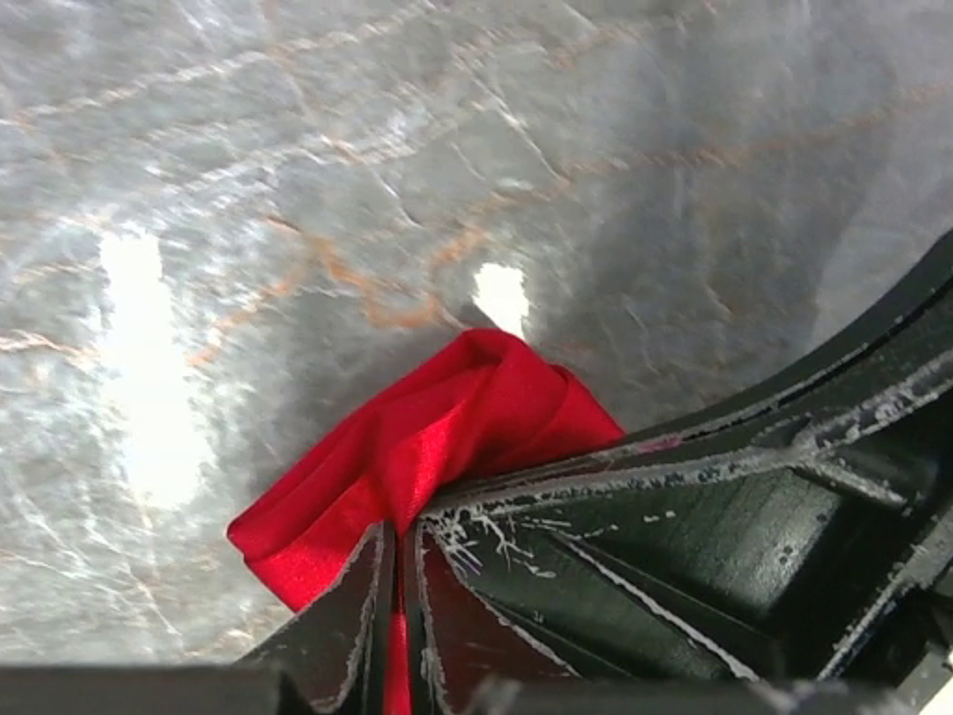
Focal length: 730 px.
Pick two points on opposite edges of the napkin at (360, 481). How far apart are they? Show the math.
Physical span: about 8.1 cm
Edges: (238, 547), (568, 370)
Span in the image = sqrt((568 - 238)^2 + (547 - 370)^2) = 374 px
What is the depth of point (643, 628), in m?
0.135
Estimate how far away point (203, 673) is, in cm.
3.4
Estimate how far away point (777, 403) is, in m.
0.129
